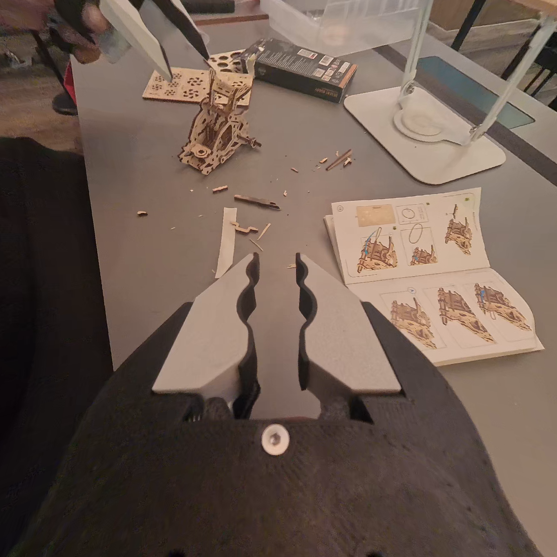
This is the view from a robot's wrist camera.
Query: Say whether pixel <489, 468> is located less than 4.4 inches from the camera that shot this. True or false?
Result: True
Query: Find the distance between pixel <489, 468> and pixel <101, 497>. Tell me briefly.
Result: Somewhere around 3.0 inches.
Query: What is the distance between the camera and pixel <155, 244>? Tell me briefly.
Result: Somewhere near 9.6 inches.
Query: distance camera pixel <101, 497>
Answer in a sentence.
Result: I'd estimate 1.6 inches.
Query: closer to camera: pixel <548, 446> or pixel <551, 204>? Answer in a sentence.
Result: It's pixel <548, 446>.
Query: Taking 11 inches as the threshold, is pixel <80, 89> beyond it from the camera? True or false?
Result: True
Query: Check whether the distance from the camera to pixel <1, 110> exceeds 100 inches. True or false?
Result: False
